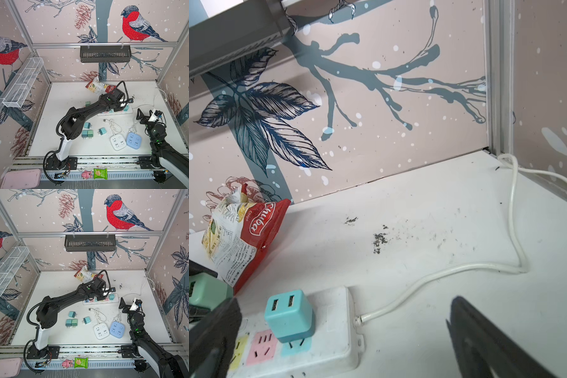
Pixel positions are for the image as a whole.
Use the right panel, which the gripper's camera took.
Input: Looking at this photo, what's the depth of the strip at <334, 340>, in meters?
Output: Approx. 0.219 m.
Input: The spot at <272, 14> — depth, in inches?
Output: Approx. 12.2 in.
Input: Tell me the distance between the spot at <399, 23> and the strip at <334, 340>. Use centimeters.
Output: Approx. 55.0 cm.
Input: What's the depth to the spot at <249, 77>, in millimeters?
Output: Approx. 470 mm.
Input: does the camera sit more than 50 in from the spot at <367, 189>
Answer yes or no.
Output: No.
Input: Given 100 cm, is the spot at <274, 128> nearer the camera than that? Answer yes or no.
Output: Yes.
